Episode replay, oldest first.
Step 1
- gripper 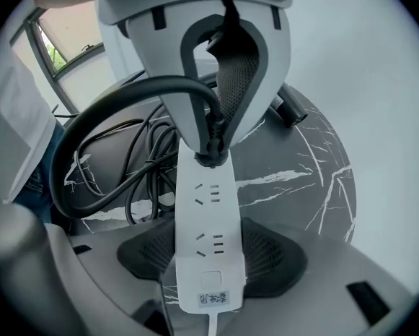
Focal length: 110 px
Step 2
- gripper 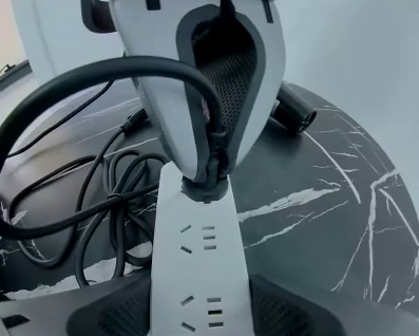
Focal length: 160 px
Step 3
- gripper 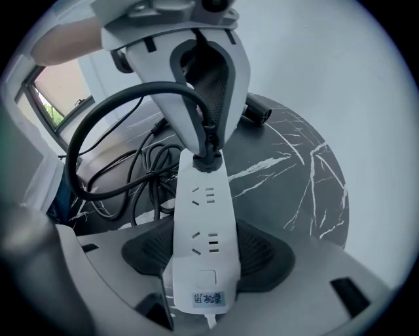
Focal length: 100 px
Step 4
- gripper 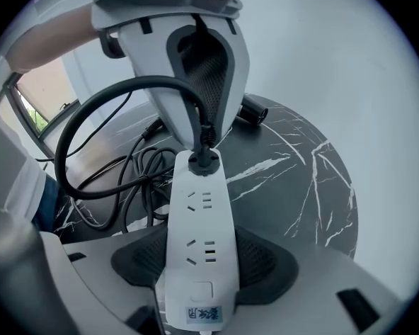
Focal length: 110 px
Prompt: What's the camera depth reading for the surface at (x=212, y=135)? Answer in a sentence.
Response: It's about 3.3 inches away.

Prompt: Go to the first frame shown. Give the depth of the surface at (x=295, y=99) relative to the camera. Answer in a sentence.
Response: That's 5.8 inches.

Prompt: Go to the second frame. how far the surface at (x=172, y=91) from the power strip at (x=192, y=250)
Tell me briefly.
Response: Looks like 3.4 inches.

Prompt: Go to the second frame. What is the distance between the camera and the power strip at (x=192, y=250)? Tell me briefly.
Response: About 3.5 inches.

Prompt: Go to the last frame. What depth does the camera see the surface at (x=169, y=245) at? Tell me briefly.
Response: Depth: 2.8 inches.

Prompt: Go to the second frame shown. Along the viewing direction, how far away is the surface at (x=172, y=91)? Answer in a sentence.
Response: That's 2.6 inches.

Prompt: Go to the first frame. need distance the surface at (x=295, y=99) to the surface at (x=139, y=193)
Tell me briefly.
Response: approx 11.4 inches

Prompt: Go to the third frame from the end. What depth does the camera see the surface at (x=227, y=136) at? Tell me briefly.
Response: 3.6 inches or so.

